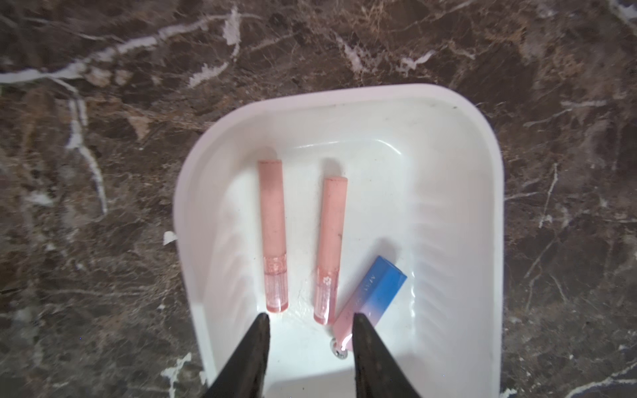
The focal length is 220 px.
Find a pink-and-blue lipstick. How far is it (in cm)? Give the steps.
Location: (376, 290)
Endpoints: (334, 353), (394, 265)
Size in the image = √((394 - 334)² + (353 - 265)²) = 107 px
True size ≈ 8.1 cm
Distance = focal length × true size / size in the image = 220 × 8.1 / 107 = 16.7 cm
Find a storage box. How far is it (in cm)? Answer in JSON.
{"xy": [345, 95], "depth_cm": 10.0}
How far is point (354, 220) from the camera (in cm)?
17.7
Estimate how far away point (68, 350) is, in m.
0.165
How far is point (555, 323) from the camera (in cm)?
22.6
